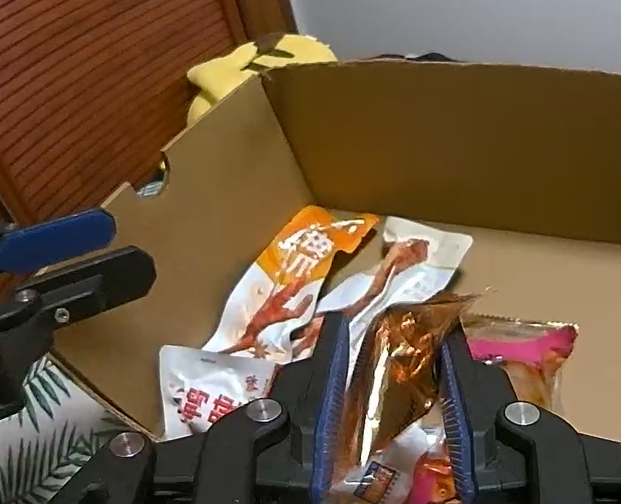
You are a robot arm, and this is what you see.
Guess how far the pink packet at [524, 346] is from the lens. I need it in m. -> 0.188m.
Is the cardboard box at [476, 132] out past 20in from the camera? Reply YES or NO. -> NO.
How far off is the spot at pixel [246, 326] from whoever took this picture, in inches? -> 11.1in.
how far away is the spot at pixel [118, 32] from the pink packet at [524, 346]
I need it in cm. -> 91.2cm.
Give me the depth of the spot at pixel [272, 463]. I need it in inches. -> 3.0in.
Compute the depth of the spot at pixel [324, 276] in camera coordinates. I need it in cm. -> 30.0cm.
